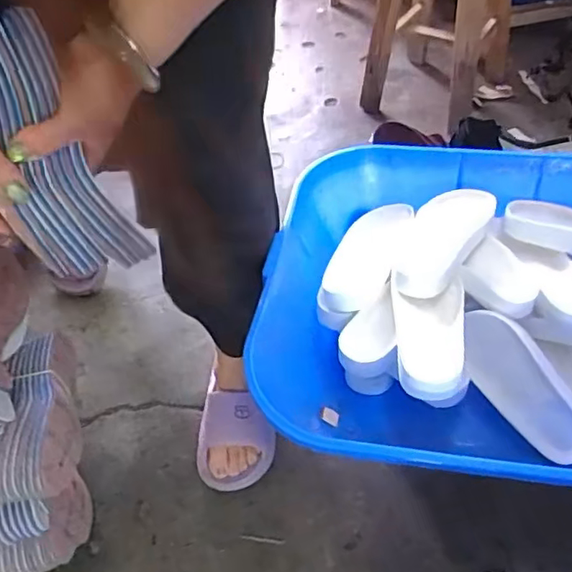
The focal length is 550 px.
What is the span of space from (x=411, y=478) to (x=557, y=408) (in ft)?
0.95

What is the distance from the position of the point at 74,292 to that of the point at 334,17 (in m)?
1.24

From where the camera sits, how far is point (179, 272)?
862 mm

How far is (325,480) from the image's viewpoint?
0.85 metres

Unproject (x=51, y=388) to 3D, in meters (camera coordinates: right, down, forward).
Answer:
(-0.279, 0.127, 0.711)

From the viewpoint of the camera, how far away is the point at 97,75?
1.565 feet

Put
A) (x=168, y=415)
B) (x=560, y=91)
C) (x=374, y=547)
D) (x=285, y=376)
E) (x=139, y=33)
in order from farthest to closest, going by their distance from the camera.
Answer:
(x=560, y=91), (x=168, y=415), (x=374, y=547), (x=285, y=376), (x=139, y=33)

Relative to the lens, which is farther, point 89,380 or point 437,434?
point 89,380

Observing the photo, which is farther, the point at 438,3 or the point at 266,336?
the point at 438,3

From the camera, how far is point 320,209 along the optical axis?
86.2cm

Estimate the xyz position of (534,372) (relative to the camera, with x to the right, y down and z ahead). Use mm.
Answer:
(312, 109, 653)

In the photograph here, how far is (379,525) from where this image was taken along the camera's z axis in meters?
0.80

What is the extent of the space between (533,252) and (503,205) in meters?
0.09

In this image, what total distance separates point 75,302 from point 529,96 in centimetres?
124.4

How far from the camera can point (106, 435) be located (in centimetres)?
96.9

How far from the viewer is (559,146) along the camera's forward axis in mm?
969

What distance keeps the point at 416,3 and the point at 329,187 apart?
878mm

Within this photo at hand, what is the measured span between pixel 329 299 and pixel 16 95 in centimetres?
41.3

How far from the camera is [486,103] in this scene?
4.891 feet

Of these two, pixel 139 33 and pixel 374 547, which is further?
pixel 374 547

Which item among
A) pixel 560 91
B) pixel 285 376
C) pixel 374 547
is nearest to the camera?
pixel 285 376

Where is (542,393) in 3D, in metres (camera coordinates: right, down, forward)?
(0.321, 0.135, 0.645)

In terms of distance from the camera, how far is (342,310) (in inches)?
29.01
